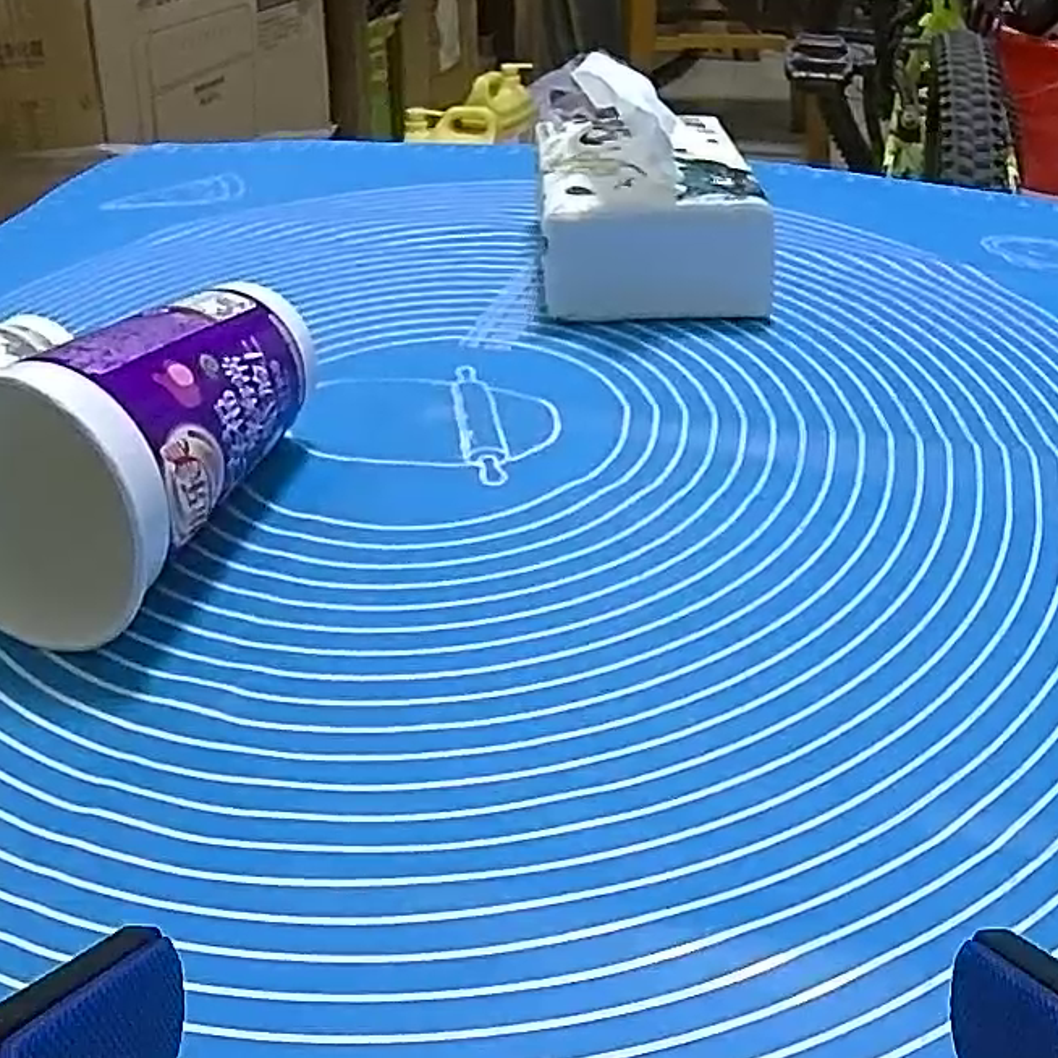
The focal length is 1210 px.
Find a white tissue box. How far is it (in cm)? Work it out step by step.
Pixel: (620, 251)
Edge pixels: (542, 219), (772, 219)
Size in pixels = 772 − 542 = 230 px
Real size ≈ 8.8 cm
Depth = focal length × real size / size in pixels = 1210 × 8.8 / 230 = 46.3 cm
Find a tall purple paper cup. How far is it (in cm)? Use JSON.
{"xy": [63, 469], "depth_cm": 27.7}
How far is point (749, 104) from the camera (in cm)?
240.0
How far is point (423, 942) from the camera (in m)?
0.24
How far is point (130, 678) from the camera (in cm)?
30.1
